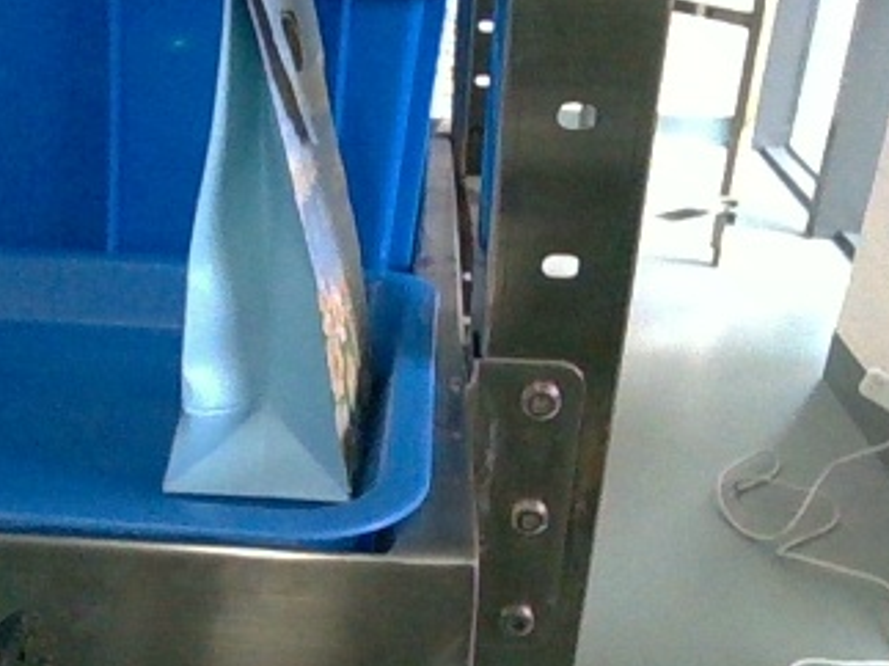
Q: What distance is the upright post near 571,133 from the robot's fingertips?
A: 27.1 centimeters
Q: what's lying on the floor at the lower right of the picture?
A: a white cable
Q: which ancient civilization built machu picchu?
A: the inca
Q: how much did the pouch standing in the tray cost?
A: i can't tell the price from the photo.
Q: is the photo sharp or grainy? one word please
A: grainy
